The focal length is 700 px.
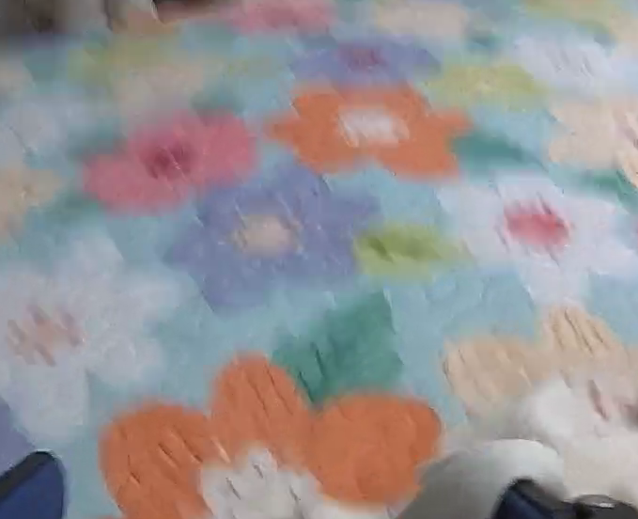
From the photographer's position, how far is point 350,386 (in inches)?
14.39

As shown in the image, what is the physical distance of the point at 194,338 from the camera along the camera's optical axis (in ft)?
1.332

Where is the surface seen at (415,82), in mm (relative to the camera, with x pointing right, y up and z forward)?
(95, 171, 662)

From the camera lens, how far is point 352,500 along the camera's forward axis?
309 millimetres

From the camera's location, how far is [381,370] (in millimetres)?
372

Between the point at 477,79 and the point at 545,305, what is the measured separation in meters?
0.328

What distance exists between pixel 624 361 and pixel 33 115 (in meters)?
0.635

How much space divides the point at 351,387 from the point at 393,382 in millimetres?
22

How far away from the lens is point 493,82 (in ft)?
2.143

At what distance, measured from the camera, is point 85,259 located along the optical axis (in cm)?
48.2

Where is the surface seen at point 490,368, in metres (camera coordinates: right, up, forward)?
(0.092, -0.057, 0.366)

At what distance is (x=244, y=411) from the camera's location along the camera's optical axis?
35.8cm

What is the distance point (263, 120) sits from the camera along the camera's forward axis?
61.9 cm

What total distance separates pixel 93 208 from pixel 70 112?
220 mm

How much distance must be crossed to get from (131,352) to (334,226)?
0.164m

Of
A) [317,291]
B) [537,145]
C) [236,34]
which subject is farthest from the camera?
[236,34]

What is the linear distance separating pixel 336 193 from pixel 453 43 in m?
0.330

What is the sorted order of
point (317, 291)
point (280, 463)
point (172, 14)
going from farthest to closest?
point (172, 14)
point (317, 291)
point (280, 463)

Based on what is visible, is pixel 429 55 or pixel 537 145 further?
pixel 429 55

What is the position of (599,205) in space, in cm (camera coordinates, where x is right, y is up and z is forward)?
(20.1, 4.0, 47.6)

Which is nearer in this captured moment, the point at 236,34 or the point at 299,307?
the point at 299,307

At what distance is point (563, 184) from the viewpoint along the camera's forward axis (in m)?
0.500

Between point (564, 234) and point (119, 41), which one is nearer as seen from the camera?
point (564, 234)
